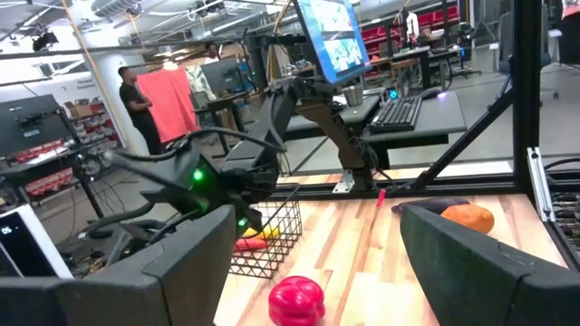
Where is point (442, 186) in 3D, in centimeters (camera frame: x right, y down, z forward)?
(37.0, 5.0, 72.0)

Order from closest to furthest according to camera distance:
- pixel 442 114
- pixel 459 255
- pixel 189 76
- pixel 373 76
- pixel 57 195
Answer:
pixel 459 255 → pixel 442 114 → pixel 373 76 → pixel 57 195 → pixel 189 76

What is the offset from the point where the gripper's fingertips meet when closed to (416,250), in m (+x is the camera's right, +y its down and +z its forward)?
(0.030, 0.008, -0.015)

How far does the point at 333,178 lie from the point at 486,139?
276.2cm

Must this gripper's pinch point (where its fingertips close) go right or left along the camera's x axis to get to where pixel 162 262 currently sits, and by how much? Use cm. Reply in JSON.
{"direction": "left", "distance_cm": 3.9}

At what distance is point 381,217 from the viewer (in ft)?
2.28

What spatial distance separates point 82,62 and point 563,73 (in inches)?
316.04

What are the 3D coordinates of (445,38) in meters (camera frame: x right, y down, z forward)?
(2.372, -1.980, 4.517)

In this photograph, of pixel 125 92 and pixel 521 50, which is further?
pixel 125 92

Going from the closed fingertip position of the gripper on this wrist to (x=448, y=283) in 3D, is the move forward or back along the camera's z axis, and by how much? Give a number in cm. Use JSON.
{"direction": "back", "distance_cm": 3.1}

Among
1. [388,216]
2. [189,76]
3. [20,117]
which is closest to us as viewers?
[388,216]

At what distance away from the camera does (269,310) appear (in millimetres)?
459

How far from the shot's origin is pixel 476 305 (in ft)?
0.22

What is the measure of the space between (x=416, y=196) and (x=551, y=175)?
28.6cm

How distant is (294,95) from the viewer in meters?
0.49

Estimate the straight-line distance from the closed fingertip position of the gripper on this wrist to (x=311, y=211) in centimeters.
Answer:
70.8

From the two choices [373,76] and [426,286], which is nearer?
[426,286]

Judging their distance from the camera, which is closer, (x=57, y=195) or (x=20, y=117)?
(x=20, y=117)

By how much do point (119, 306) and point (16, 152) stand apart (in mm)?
3446

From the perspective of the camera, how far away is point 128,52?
5608 millimetres

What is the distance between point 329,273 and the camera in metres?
0.56

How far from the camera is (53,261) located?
1496mm

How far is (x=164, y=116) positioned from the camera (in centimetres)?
573.5

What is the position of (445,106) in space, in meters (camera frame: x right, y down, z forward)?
(0.636, -0.248, 1.214)

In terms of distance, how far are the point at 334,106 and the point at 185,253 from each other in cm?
55.4

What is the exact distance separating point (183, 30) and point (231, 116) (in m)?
2.41

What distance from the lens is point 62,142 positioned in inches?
108.08
